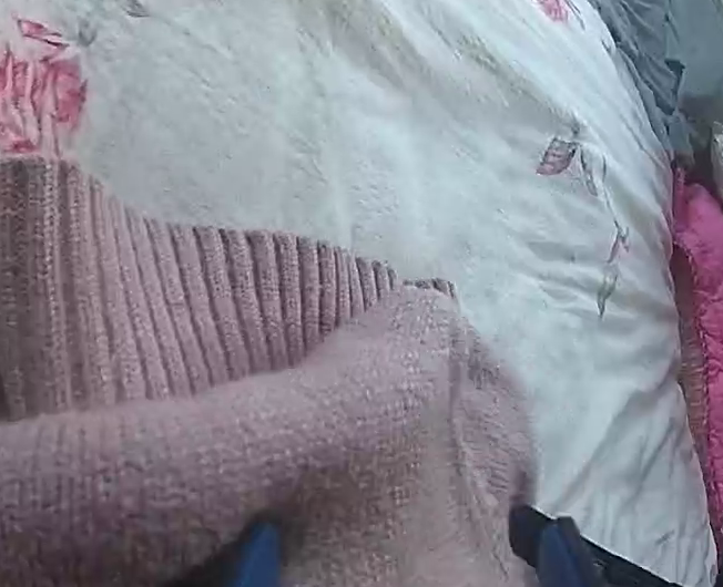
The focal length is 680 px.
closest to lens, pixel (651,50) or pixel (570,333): Pixel (570,333)
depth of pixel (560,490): 13 inches
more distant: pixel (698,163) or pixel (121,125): Pixel (698,163)
